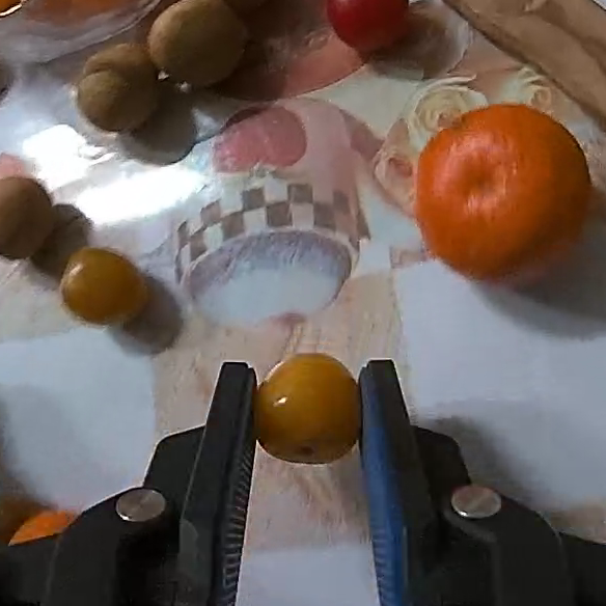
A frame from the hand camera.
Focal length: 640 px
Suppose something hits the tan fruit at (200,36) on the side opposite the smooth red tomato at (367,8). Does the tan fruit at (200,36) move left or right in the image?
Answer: right
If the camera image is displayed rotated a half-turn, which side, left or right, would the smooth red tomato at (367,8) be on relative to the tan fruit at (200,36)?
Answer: left
